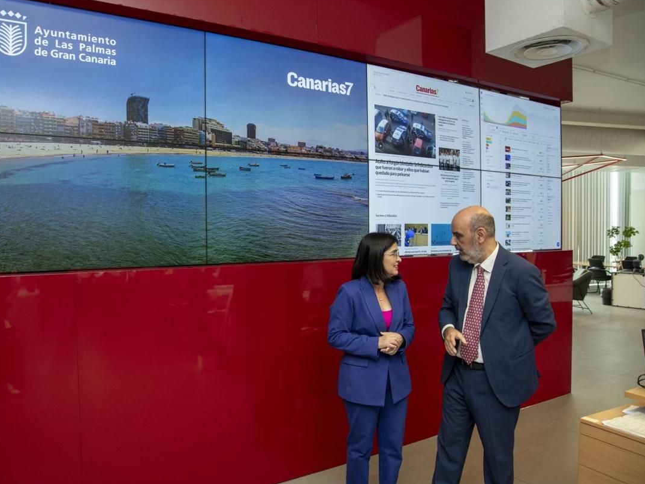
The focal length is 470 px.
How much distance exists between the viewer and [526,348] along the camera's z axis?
258 centimetres

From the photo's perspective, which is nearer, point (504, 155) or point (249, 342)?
point (249, 342)

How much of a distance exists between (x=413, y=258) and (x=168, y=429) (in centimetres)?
226

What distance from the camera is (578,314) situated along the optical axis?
11.5 metres

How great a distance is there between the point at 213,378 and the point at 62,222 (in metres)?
1.30

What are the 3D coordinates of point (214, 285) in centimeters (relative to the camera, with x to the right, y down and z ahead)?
(-69, 28, 297)

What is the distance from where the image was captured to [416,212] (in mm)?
4027

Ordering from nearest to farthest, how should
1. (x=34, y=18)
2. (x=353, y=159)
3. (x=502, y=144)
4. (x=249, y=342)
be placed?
(x=34, y=18), (x=249, y=342), (x=353, y=159), (x=502, y=144)

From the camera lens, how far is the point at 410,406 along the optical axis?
395cm

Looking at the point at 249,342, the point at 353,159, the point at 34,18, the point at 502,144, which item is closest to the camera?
the point at 34,18

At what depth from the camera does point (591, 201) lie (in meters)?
21.1

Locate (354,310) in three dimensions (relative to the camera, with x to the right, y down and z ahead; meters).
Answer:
(0.18, 0.40, 2.70)

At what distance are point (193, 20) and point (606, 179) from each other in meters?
22.7

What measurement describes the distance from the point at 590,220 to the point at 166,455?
2258 centimetres

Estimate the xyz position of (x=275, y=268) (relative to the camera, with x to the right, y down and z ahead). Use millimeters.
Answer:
(-325, 186, 3210)

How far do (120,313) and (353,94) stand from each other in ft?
7.68

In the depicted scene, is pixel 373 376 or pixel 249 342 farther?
pixel 249 342

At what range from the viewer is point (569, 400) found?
513 cm

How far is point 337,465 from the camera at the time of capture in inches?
139

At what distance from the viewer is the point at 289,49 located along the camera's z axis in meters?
3.38

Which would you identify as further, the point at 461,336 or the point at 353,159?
the point at 353,159

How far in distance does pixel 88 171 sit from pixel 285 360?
176 centimetres

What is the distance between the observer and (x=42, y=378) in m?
2.45
